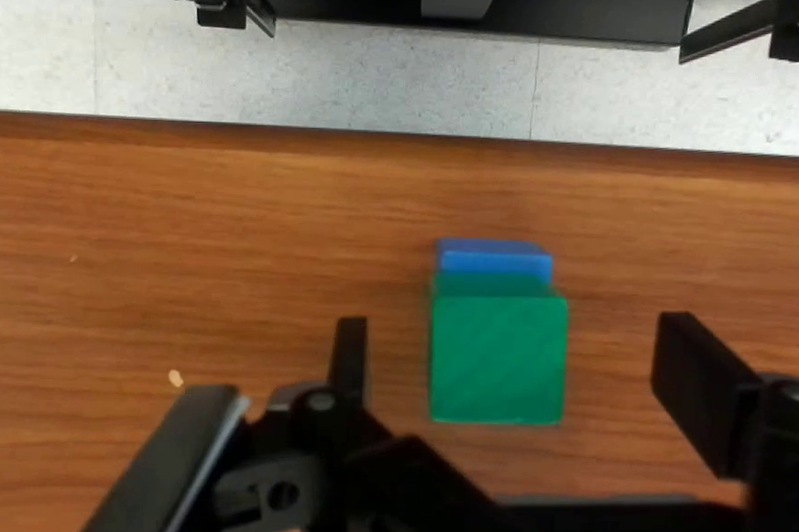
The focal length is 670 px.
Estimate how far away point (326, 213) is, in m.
0.205
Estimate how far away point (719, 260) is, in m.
0.205
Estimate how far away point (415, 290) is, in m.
0.208
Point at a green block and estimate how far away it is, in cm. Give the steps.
Location: (498, 358)
Edge pixels: (429, 347), (565, 351)
Size in the image = √((565 − 429)² + (351 − 347)²) = 136 px
Real size ≈ 2.9 cm
Depth = focal length × real size ÷ size in the image = 670 × 2.9 ÷ 136 = 14.3 cm
